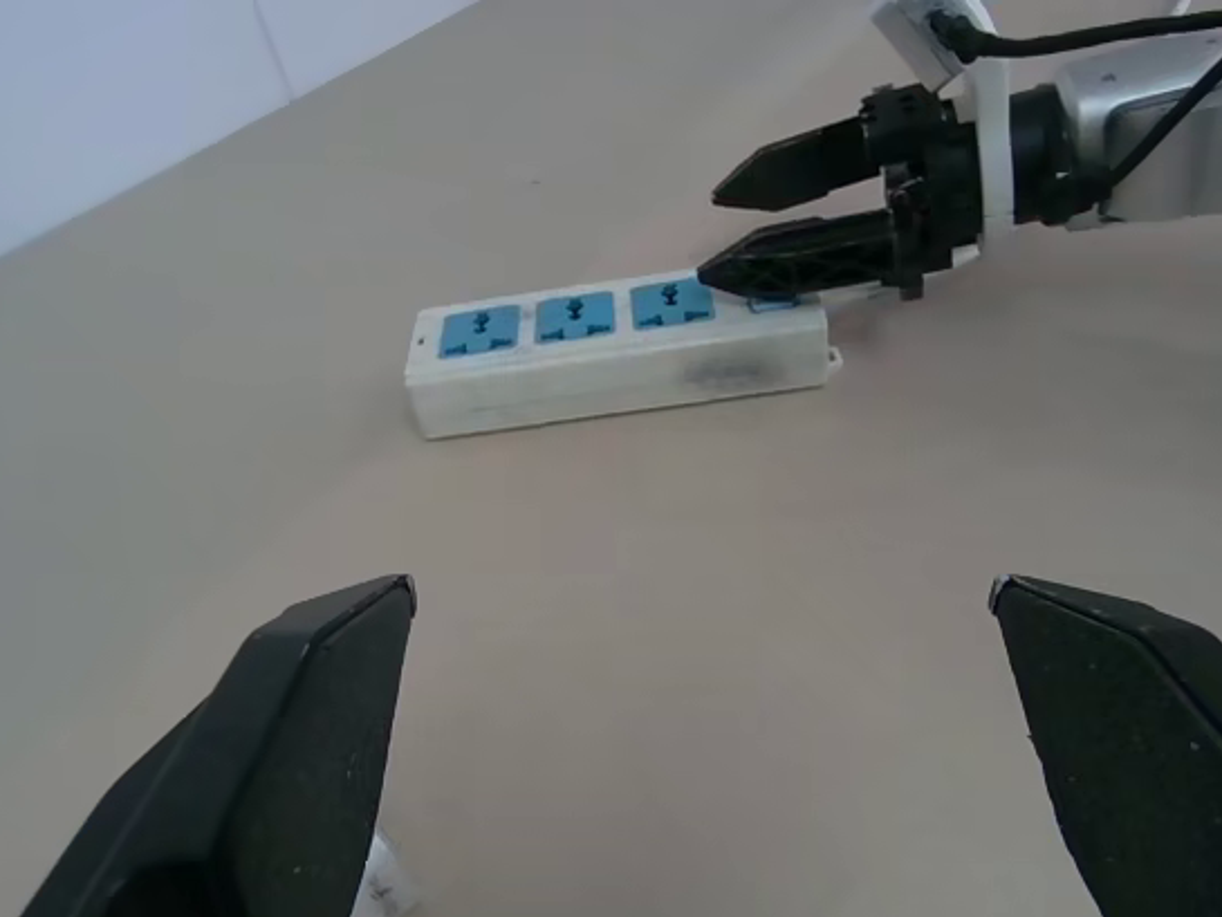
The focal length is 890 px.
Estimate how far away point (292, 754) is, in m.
0.07
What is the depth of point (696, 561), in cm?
31.7
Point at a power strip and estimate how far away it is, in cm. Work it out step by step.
Position in the image: (611, 357)
Edge pixels: (404, 376), (826, 318)
Span in the image = √((826 − 404)² + (376 − 318)²) = 426 px
Actual span ≈ 17.3 cm
Depth = focal length × actual span / span in the image = 890 × 17.3 / 426 = 36.1 cm
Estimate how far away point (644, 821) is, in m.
0.25
